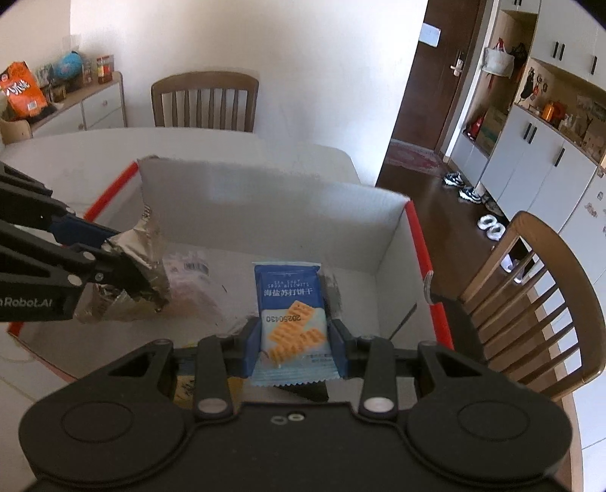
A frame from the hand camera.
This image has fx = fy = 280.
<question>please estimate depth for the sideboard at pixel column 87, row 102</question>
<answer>0.762m</answer>
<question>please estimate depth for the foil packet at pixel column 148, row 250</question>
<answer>0.143m</answer>
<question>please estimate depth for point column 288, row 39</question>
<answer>0.855m</answer>
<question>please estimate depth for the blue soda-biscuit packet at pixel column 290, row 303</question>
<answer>0.158m</answer>
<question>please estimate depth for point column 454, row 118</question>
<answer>2.260m</answer>
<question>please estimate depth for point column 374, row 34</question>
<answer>0.805m</answer>
